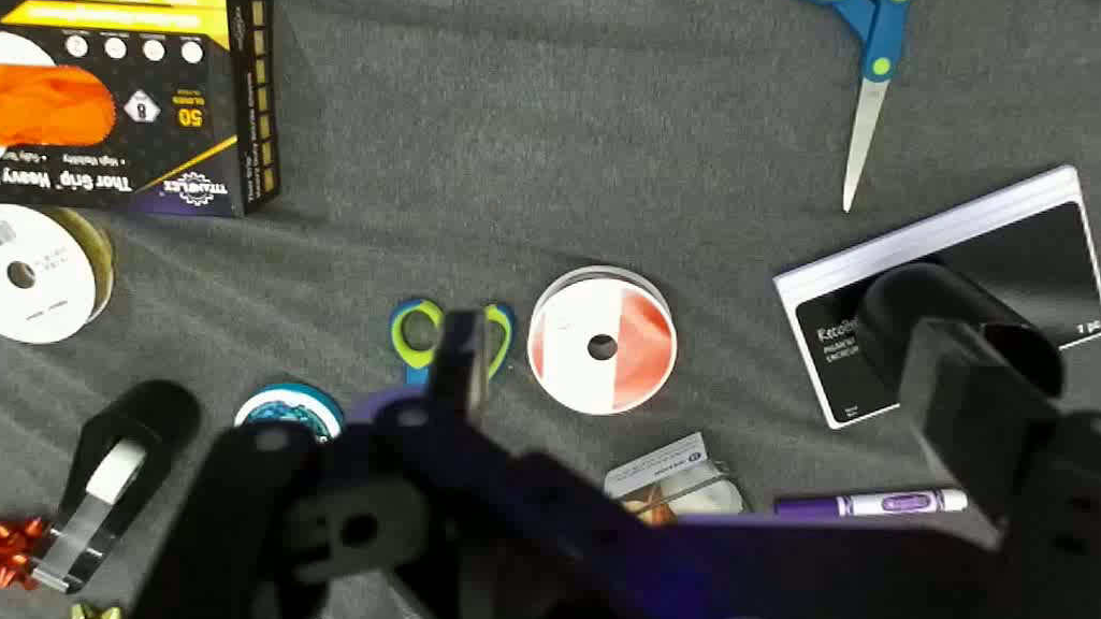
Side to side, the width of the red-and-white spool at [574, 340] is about 10 cm.
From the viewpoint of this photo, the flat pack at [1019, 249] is 50 cm away.
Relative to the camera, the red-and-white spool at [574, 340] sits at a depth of 54 cm.
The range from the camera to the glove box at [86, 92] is 44 cm.
